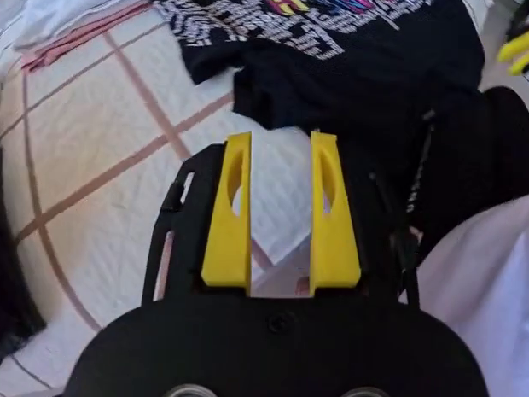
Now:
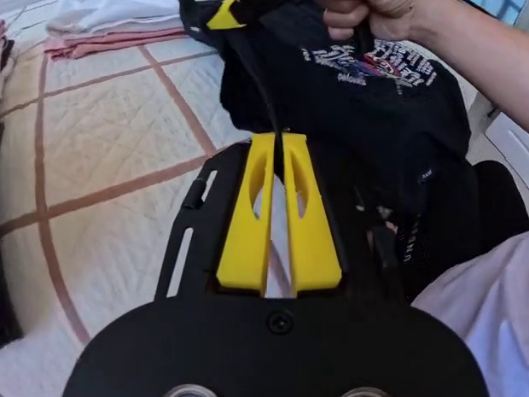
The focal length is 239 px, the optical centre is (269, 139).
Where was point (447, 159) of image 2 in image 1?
[456, 93]
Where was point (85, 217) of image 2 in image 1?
[72, 216]
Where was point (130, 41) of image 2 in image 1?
[92, 32]
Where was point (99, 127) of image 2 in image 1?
[72, 129]
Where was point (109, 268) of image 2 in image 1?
[95, 258]
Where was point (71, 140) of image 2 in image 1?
[52, 148]
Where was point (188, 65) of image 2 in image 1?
[147, 40]
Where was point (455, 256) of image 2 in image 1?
[462, 206]
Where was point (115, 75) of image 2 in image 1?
[82, 71]
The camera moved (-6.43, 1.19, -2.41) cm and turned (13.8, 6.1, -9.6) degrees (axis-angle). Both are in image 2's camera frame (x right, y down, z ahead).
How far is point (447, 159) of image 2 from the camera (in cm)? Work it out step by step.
Same point in image 1: (456, 93)
Lens distortion: too large to triangulate
Estimated depth ≈ 38.0 cm
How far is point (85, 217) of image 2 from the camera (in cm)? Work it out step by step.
Same point in image 1: (72, 216)
Lens distortion: too large to triangulate
Estimated depth ≈ 15.9 cm
